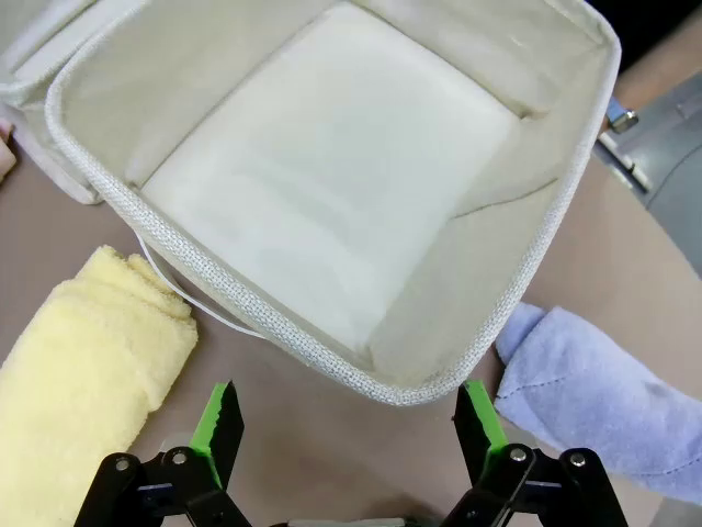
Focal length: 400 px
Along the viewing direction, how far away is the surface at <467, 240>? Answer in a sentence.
In this image, the depth of the surface at <467, 240> is roughly 22.5 cm.
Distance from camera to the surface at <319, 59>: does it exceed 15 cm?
yes
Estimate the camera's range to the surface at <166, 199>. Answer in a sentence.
From where the picture was taken, the surface at <166, 199> is about 25.6 cm away.
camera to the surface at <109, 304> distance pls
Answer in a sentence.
The camera is separated from the surface at <109, 304> by 17.5 cm.
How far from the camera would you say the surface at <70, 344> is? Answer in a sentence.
The camera sees the surface at <70, 344> at a depth of 16.4 cm.
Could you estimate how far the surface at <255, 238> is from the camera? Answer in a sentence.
The surface at <255, 238> has a depth from the camera of 26.1 cm.
